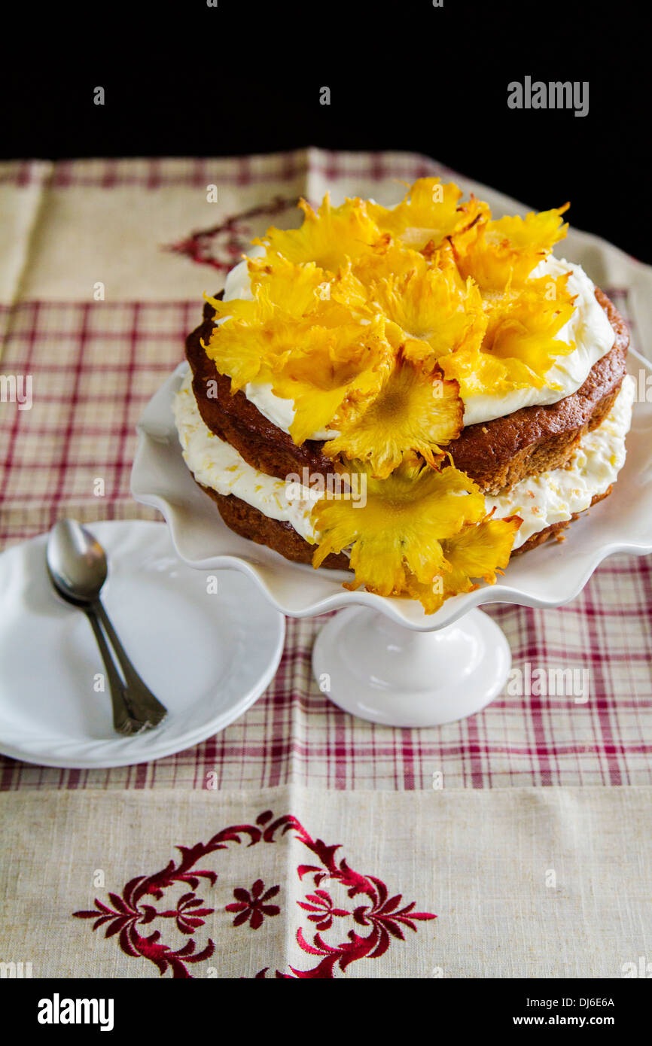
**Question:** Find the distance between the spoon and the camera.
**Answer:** 32.5 inches

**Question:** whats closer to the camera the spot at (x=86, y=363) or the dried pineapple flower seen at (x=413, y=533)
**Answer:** the dried pineapple flower seen at (x=413, y=533)

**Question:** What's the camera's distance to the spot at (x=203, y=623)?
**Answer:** 32.4 inches

